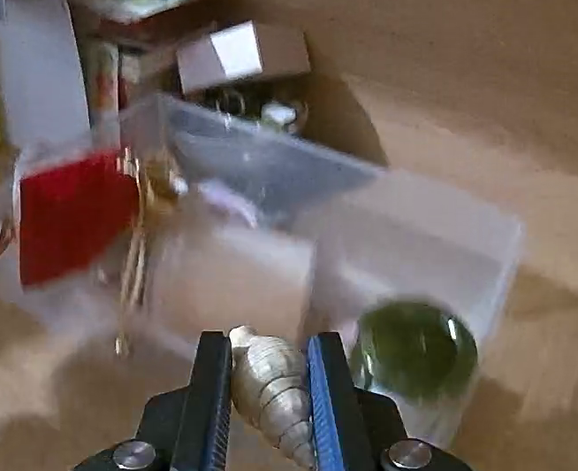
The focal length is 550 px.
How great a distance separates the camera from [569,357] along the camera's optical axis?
298mm

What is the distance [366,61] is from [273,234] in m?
0.21

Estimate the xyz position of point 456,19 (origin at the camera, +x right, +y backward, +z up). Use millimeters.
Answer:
(115, -341, 145)

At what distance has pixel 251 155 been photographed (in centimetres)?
34.9

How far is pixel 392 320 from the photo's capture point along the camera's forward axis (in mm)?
180

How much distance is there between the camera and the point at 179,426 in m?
0.08

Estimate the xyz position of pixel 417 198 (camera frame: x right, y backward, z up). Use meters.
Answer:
(0.072, -0.299, 0.020)

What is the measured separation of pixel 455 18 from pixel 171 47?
204 mm

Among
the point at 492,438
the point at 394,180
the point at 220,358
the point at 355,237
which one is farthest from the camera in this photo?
the point at 355,237

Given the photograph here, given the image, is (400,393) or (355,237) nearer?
(400,393)

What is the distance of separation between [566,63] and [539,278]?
0.15 meters

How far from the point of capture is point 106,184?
0.694 ft

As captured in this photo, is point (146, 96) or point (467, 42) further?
point (146, 96)

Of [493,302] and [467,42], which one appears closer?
[493,302]

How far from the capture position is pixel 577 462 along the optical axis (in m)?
0.24

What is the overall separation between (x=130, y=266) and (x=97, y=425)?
4.06 inches

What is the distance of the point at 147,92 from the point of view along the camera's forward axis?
384 millimetres

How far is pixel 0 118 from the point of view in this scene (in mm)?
443

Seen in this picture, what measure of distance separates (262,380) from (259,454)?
0.500 ft

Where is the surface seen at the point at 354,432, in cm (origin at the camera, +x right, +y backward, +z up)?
(1.0, -8.0, -3.0)

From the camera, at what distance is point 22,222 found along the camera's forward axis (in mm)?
222

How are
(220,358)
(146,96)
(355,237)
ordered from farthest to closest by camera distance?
(146,96) → (355,237) → (220,358)

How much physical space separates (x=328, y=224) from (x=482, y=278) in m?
0.10
